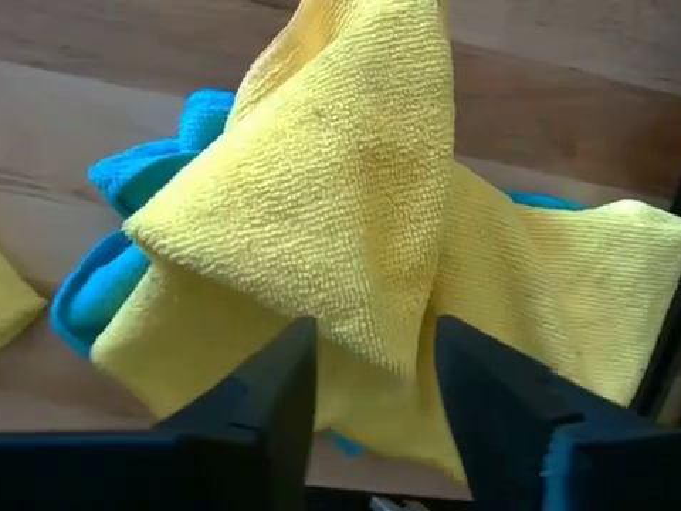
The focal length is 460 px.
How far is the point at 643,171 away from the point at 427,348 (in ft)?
0.450

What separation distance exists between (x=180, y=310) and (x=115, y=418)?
0.109 meters

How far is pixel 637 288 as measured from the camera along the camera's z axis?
0.608 feet

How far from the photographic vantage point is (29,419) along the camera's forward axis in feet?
0.727

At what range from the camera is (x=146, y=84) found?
0.596 feet

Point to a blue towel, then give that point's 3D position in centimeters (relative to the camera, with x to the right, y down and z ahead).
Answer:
[135, 173], at (-7.2, -2.8, 16.0)

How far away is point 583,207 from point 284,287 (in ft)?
0.482

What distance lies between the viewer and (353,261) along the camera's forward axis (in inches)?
5.50

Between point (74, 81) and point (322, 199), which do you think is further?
point (74, 81)

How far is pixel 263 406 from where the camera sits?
64mm

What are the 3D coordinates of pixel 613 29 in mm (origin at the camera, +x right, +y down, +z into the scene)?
(114, -95, 191)

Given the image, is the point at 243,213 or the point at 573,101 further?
the point at 573,101

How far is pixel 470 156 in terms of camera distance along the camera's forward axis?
0.664 ft

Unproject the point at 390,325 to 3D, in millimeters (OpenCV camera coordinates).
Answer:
(16, 22, 146)

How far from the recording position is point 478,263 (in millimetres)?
161

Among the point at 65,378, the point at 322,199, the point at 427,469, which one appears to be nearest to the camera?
the point at 322,199

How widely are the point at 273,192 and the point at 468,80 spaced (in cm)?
10.9

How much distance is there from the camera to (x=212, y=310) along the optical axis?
156 millimetres

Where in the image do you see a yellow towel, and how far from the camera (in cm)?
[359, 213], 13.7 cm
